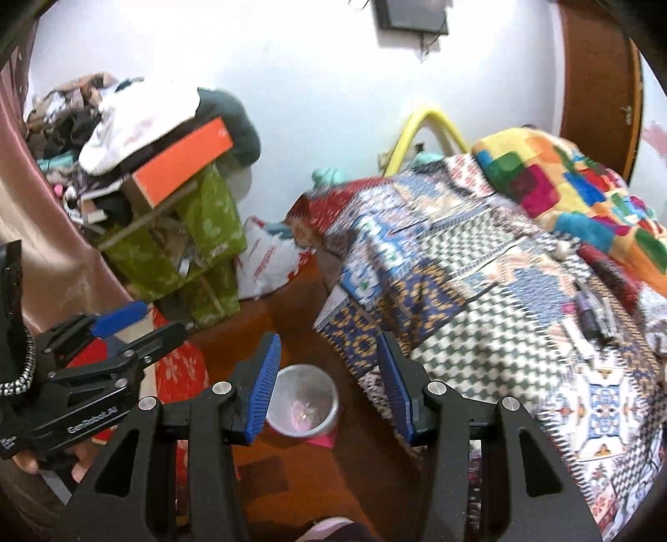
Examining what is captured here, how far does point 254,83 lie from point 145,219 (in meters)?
0.70

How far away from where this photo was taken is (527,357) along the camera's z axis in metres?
0.26

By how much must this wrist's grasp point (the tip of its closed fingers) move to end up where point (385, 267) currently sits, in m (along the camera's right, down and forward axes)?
(0.095, -0.050, 0.275)

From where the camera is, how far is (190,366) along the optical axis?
2.330 feet

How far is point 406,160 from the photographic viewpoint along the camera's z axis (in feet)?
4.09

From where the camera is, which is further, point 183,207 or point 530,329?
point 183,207

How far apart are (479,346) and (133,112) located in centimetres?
85.9

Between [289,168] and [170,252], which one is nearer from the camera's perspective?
[170,252]

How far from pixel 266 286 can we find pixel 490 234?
0.84 metres

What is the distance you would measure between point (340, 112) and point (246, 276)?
33.28 inches

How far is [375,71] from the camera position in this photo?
905mm

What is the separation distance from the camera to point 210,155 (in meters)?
0.53

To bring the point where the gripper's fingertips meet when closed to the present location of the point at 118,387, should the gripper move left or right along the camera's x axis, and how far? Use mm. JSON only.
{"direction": "left", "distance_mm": 95}

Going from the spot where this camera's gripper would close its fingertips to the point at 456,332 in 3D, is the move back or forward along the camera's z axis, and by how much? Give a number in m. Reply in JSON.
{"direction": "forward", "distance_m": 0.199}

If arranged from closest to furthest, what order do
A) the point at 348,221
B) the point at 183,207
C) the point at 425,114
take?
the point at 348,221 < the point at 183,207 < the point at 425,114

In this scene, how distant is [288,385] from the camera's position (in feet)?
2.11

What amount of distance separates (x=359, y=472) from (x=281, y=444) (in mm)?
245

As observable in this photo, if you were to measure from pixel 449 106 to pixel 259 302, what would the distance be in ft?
4.87

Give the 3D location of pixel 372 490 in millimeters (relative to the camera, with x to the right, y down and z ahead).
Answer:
(128, 582, 507)

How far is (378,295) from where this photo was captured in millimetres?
429

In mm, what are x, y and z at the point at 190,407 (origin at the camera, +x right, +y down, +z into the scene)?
(-41, 40, 63)

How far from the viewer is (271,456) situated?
0.62 metres

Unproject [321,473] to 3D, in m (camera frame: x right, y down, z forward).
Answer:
(-0.012, 0.556, 0.566)

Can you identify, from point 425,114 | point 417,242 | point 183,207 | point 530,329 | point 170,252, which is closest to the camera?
point 530,329

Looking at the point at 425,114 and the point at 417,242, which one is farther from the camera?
the point at 425,114

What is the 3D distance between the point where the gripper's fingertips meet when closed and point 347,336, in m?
0.34

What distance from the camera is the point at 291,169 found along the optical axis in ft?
3.67
